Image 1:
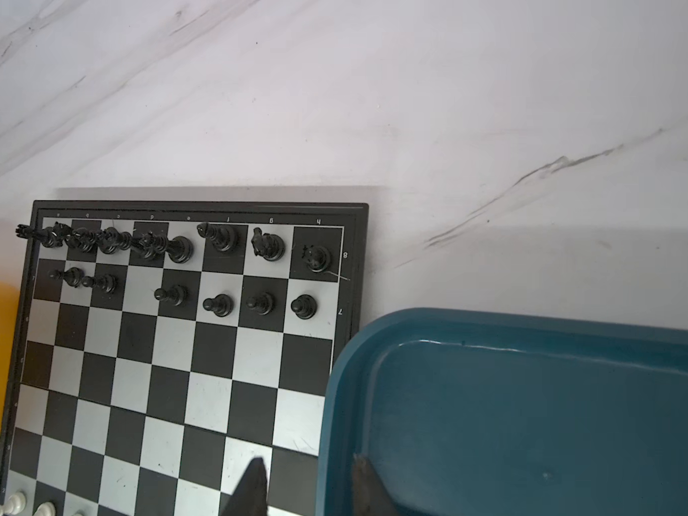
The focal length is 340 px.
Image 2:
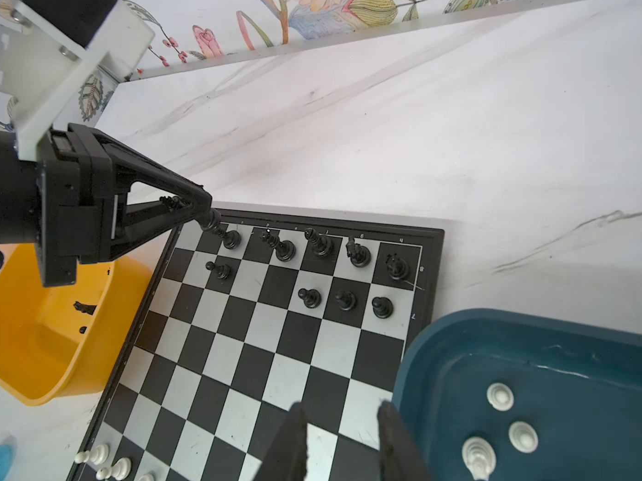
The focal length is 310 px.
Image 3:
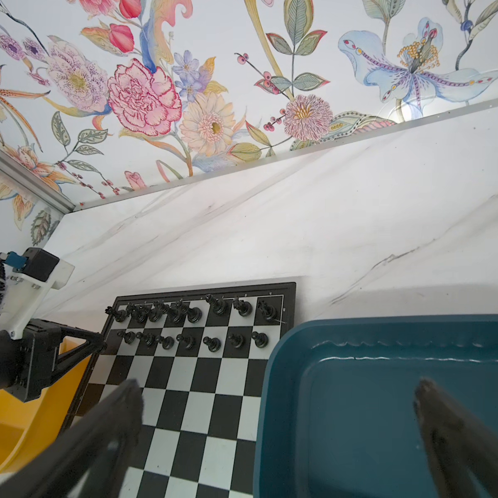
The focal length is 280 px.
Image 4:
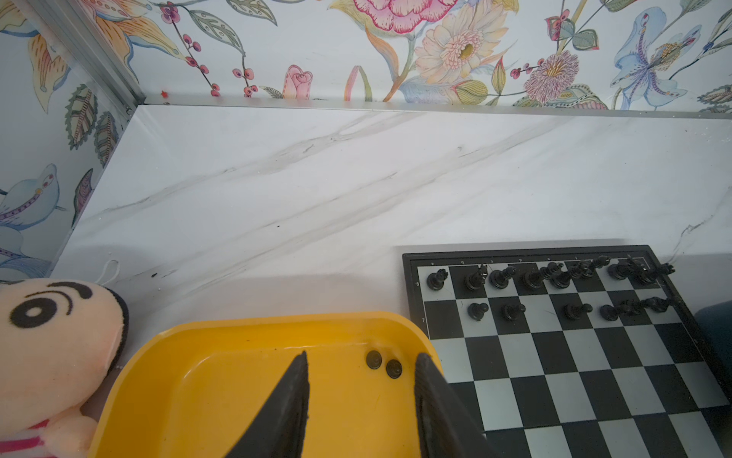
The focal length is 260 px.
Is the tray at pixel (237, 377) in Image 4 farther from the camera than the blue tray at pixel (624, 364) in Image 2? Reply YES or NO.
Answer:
YES
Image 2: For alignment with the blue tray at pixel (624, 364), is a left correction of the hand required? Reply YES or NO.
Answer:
NO
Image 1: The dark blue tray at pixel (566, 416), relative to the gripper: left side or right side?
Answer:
right
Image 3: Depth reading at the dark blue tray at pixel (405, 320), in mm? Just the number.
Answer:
234
